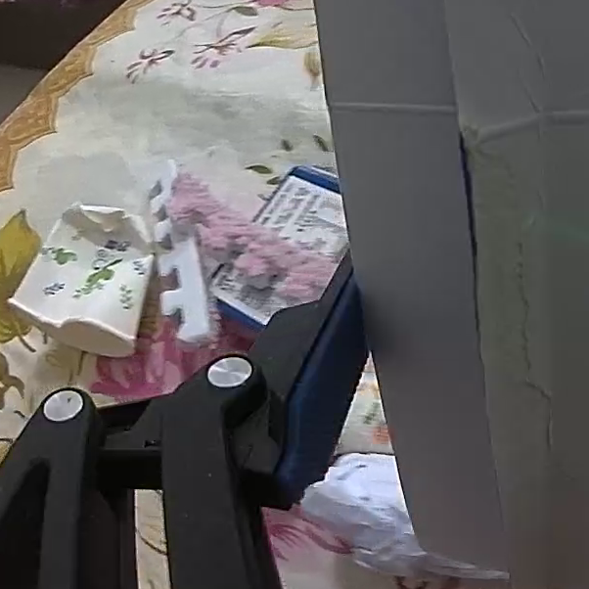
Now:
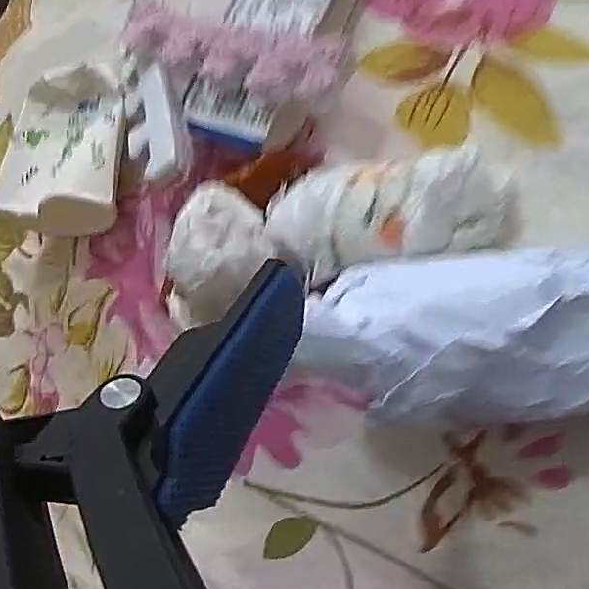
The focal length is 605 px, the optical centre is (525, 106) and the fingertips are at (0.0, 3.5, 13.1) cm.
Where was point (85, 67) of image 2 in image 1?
[122, 215]
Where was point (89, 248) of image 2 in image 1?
[96, 364]
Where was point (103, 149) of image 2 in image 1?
[132, 293]
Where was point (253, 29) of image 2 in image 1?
[284, 239]
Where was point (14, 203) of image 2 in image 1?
[36, 308]
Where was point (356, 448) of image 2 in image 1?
[325, 578]
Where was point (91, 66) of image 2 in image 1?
[128, 215]
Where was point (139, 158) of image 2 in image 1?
[170, 318]
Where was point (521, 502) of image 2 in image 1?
out of view
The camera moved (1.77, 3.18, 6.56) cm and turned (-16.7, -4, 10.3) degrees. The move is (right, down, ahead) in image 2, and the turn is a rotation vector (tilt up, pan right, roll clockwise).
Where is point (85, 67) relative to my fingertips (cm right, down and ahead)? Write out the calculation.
In image 1: (122, 215)
Lens distortion: too large to triangulate
Depth: about 23.6 cm
Right of the camera: about -21.4 cm
Down from the camera: about -1.9 cm
Offset = (right, down, depth) - fingertips = (-21.4, -1.9, 23.6) - (0.0, 3.5, 13.1) = (-21.4, -5.4, 10.5) cm
Between the fingers? no
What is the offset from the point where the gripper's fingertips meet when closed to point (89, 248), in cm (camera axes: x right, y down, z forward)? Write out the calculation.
In image 1: (96, 364)
Lens distortion: large, but it mostly cancels out here
Corrected for the turn = (96, 364) rotated by (16.7, 4, -10.3) degrees = (221, 227)
Parallax in x = 221 - 89 = 132 px
Pixels from centre = 221 - 525 = -304 px
Depth = (focal length * move right - pixels from centre * move ahead) / parallax = (605 * 1.77 - (-304) * 6.56) / 132 = (1070.85 - (-1994.24)) / 132 = 3065.09 / 132 = 23.2 cm
Right of the camera: about -21.2 cm
Down from the camera: about 6.9 cm
Offset = (right, down, depth) - fingertips = (-21.2, 6.9, 23.2) - (0.0, 3.5, 13.1) = (-21.2, 3.4, 10.1) cm
Between the fingers? no
